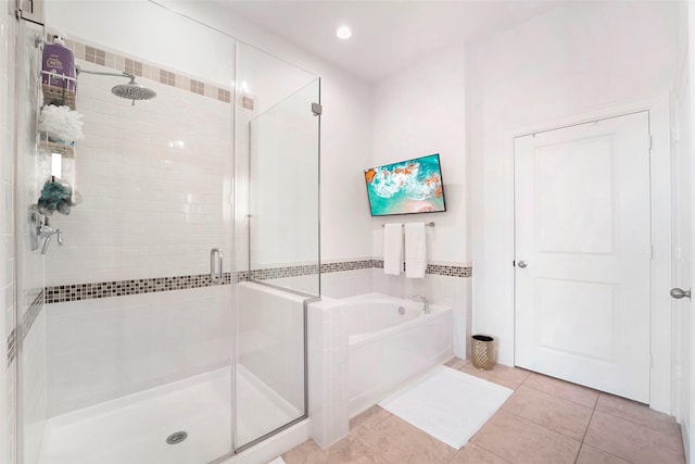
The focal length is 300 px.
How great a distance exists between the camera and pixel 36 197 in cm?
125

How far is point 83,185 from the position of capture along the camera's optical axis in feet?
5.64

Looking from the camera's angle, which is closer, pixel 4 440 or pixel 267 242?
pixel 4 440

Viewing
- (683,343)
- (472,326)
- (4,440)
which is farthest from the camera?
(472,326)

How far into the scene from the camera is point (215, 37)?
2.09 metres

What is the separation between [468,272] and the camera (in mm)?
2711

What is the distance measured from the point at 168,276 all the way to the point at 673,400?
10.7 ft

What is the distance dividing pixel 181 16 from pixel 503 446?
10.00ft

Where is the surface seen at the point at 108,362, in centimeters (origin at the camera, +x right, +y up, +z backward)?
(-144, -78, -182)

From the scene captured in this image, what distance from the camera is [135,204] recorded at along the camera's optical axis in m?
1.90

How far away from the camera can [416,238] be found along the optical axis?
2904mm

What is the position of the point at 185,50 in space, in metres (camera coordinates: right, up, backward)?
(-1.12, 1.25, -2.09)

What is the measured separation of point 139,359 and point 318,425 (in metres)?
1.21

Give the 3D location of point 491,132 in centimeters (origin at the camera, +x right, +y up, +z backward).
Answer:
(126, 88, -266)

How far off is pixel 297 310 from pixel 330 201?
1.49 metres

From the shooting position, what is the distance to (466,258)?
2.70 meters

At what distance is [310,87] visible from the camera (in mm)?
2066

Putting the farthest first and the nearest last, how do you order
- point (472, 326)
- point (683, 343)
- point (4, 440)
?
point (472, 326) → point (683, 343) → point (4, 440)

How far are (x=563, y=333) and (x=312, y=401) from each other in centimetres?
192

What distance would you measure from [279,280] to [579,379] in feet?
7.48

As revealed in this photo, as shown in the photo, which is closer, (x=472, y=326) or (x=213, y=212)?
(x=213, y=212)

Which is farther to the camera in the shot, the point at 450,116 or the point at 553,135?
the point at 450,116

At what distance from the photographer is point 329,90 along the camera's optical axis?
3.05 meters
